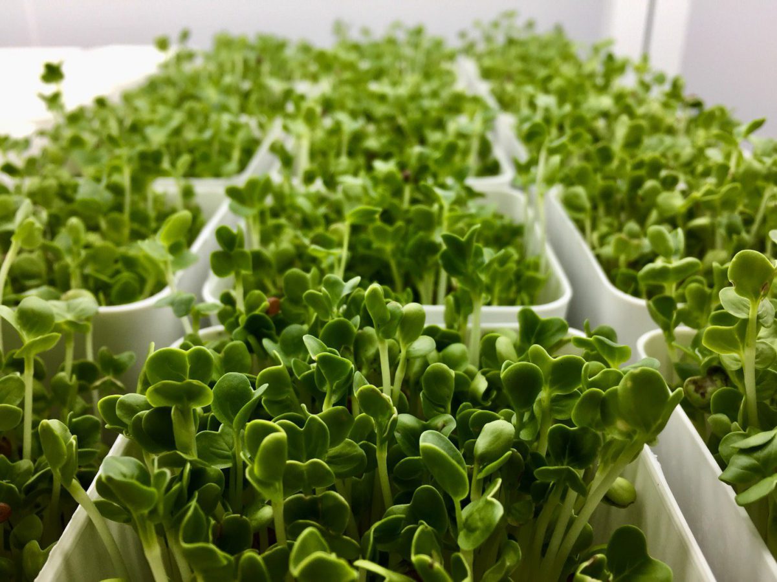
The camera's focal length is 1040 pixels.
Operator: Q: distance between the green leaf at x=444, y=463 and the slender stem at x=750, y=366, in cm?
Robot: Close to 6.3 centimeters.
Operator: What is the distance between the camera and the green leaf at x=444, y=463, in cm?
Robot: Depth: 16.4 centimeters.
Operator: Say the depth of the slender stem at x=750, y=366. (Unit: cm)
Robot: It's about 18.9 centimeters away.
